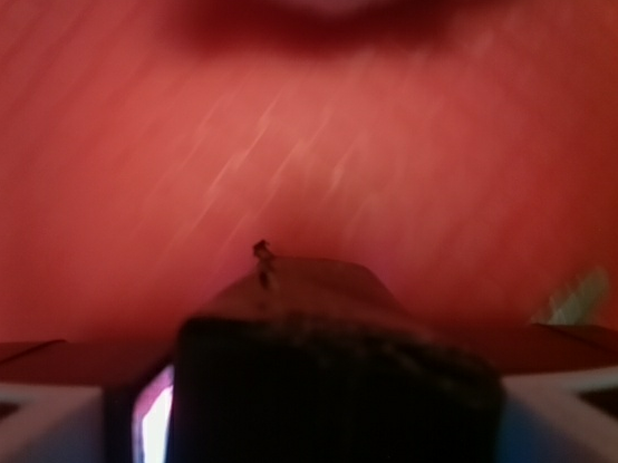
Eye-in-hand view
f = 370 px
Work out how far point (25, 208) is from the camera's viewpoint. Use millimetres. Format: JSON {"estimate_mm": 62}
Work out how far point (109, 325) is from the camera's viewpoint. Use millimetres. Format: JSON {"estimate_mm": 64}
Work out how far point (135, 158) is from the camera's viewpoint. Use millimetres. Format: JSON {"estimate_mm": 64}
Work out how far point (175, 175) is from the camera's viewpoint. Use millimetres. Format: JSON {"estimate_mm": 65}
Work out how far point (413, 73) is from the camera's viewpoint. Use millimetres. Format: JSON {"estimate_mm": 69}
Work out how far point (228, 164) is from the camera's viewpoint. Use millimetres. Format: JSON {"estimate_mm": 66}
